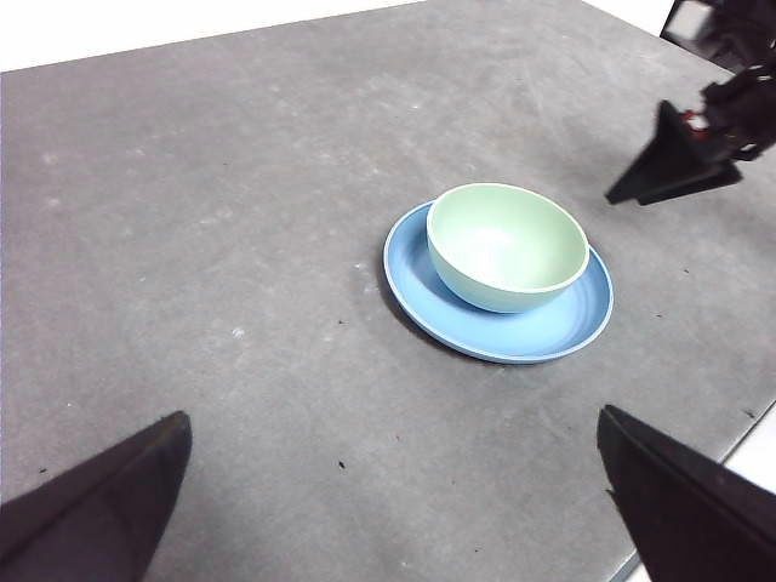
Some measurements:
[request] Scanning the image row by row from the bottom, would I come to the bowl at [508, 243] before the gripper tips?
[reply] no
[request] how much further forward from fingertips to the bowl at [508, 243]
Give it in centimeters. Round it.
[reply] 40 cm
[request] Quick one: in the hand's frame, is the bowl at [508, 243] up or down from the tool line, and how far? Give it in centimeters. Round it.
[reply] 7 cm down
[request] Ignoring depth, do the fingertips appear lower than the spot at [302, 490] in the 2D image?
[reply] no
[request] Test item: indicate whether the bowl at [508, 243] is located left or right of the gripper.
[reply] right
